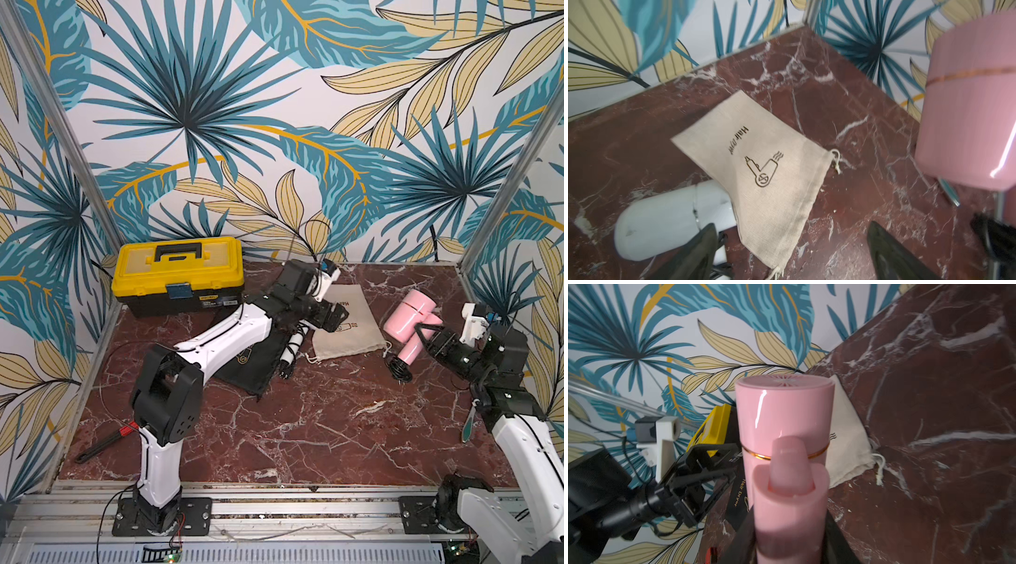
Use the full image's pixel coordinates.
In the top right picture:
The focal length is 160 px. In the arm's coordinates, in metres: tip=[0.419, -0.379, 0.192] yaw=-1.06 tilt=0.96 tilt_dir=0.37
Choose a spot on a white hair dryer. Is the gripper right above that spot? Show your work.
White hair dryer: pixel (671, 217)
Spot straight below the gripper: (771, 226)
Offset right in the image ≈ -0.118 m
Offset up in the image ≈ 0.010 m
Image right, in the arm's axes = (cos(yaw), sin(yaw)) = (cos(-1.06), sin(-1.06)) = (0.489, -0.872)
Image up, in the arm's axes = (-sin(yaw), cos(yaw)) = (0.872, 0.489)
Move = offset right × image right + offset up × image up = -0.118 × (0.489, -0.872) + 0.010 × (0.872, 0.489) = (-0.049, 0.108) m
Goal = tip + move = (0.419, -0.379) + (-0.049, 0.108) = (0.370, -0.271) m
Length of the move = √((-0.049)² + 0.108²) = 0.119 m
Lined up (within 0.02 m)? 0.119 ≥ 0.02, so no
